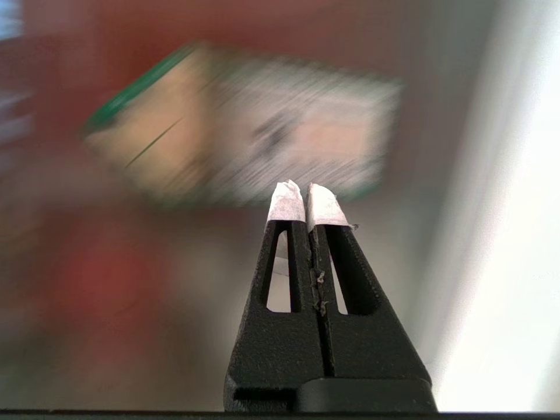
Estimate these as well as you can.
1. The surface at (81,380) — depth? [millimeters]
351 millimeters
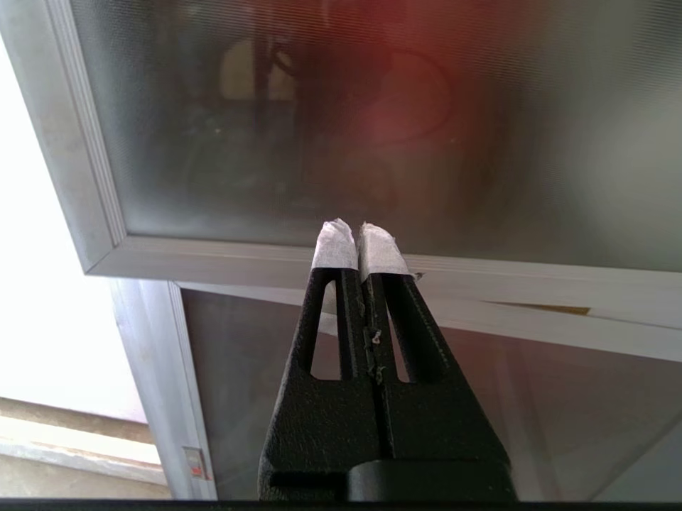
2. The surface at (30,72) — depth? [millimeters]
255 millimeters
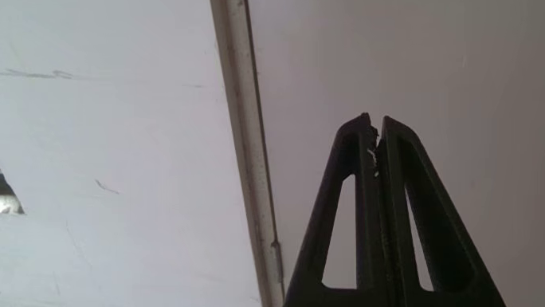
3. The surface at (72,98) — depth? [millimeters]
727 millimeters
